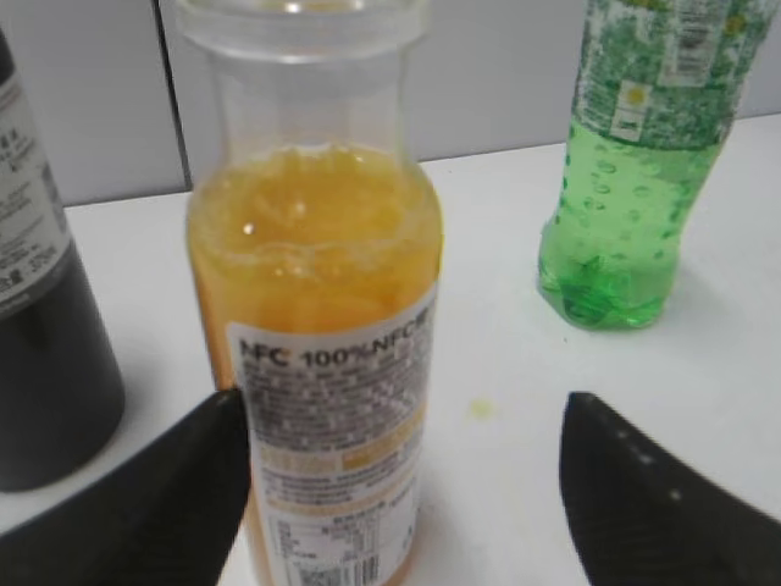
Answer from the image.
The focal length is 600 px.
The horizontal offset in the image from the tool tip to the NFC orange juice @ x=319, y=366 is 15 mm left.
